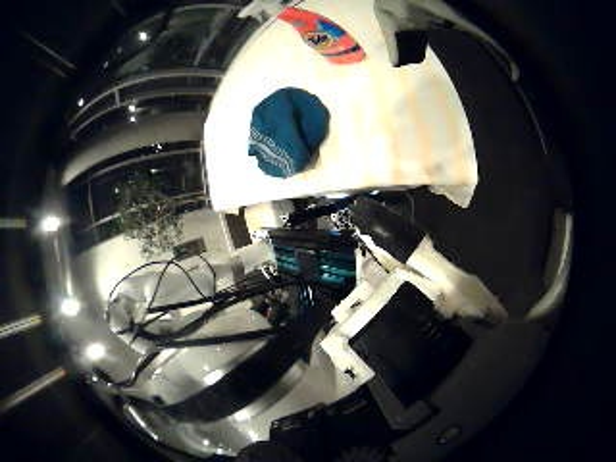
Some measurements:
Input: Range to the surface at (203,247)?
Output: Approximately 278.3 centimeters
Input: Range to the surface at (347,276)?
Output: Approximately 36.0 centimeters
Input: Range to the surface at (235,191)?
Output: Approximately 78.5 centimeters
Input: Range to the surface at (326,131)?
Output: Approximately 33.7 centimeters
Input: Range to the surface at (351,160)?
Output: Approximately 32.7 centimeters
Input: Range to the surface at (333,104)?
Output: Approximately 30.4 centimeters
